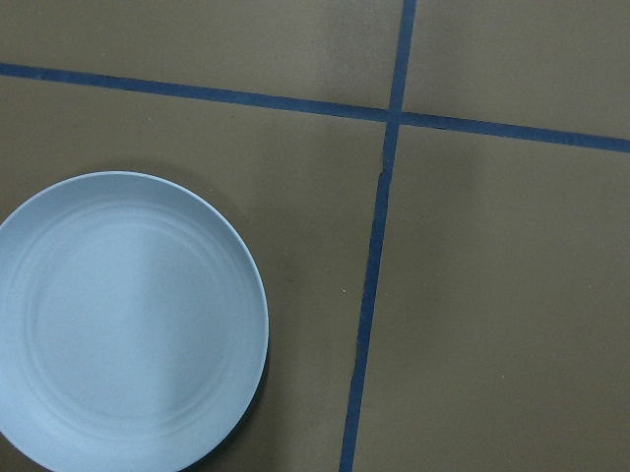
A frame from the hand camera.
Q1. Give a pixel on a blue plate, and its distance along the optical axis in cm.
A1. [123, 321], 35.6 cm

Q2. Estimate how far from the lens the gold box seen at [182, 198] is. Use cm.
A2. not in view

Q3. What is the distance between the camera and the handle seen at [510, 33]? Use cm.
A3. no handle visible

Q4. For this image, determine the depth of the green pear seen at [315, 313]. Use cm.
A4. no green pear in this image

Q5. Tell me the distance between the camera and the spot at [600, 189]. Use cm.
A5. 35.1 cm

